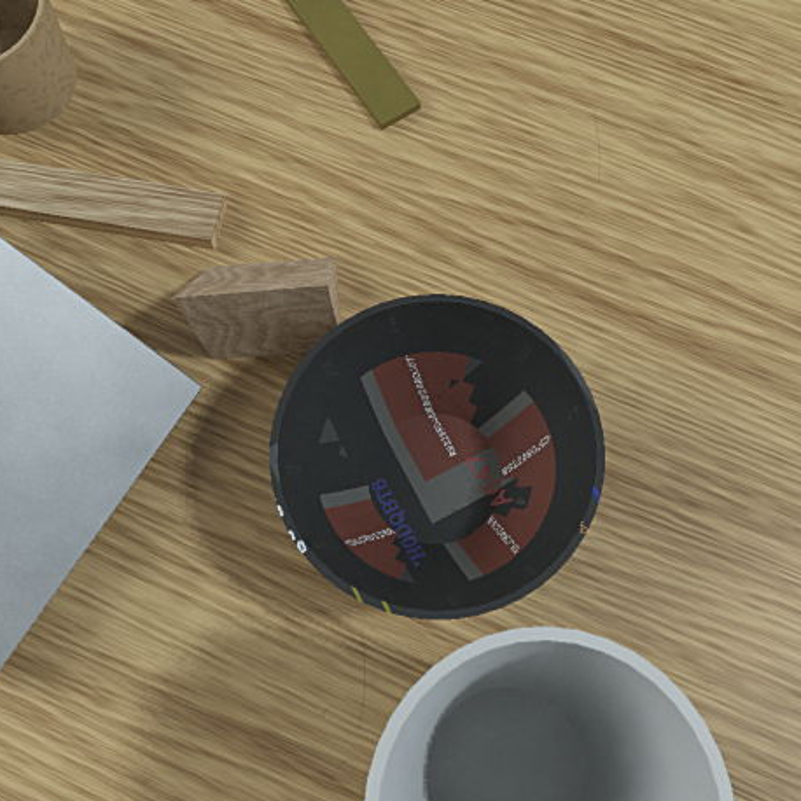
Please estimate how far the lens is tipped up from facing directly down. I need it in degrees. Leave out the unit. 18
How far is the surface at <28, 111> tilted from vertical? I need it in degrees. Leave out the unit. 6
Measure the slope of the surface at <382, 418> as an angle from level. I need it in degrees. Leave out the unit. 50
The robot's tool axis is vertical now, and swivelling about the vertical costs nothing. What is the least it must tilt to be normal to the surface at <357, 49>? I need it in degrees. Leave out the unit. 0
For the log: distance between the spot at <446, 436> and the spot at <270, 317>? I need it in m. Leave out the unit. 0.074
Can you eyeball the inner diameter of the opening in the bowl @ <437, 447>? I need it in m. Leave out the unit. 0.097
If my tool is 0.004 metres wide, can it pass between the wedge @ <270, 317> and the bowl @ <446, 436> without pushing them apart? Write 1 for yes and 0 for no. 1
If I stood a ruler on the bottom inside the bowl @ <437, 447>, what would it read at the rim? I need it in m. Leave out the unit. 0.041
